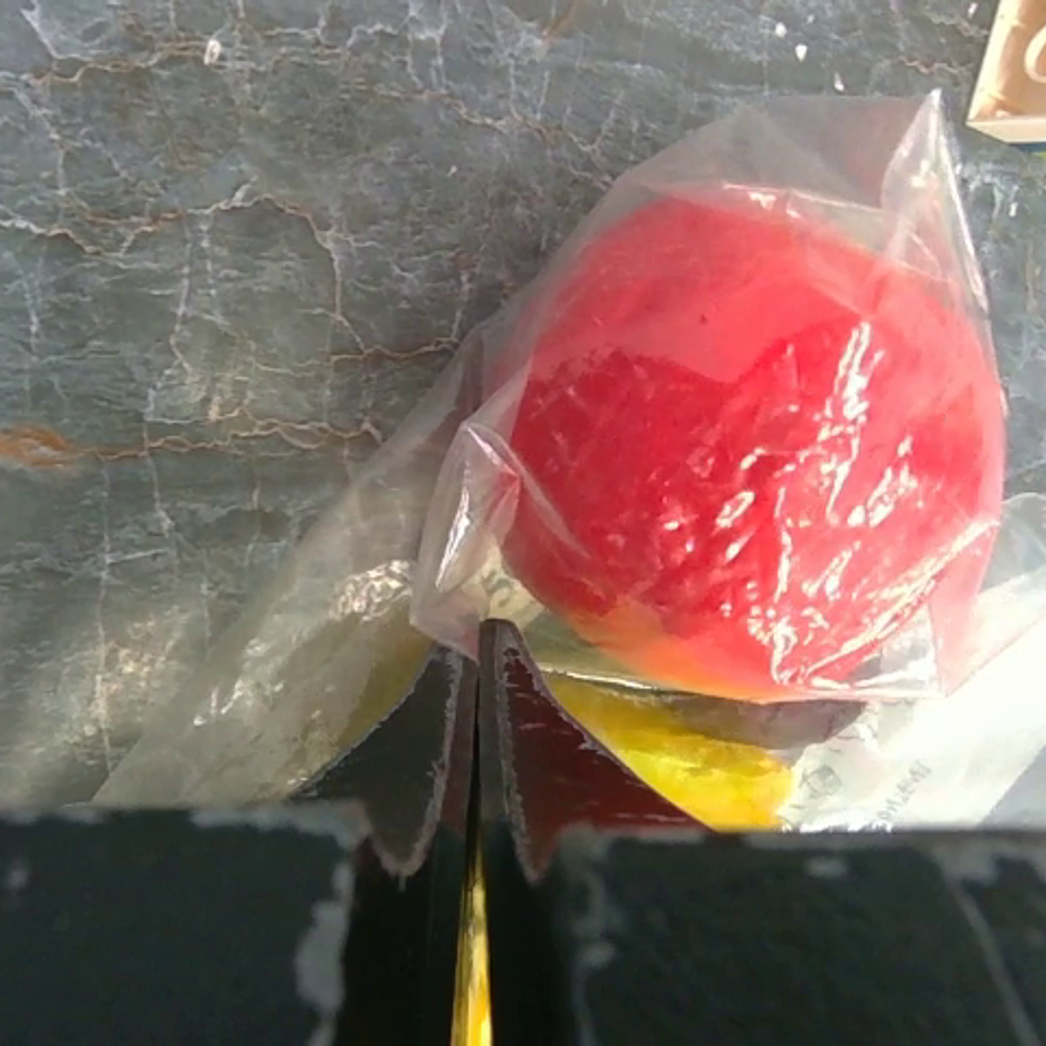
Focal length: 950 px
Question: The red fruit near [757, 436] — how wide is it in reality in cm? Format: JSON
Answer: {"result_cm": 7.2}

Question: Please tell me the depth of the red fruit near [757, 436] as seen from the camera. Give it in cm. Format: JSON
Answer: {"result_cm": 12.2}

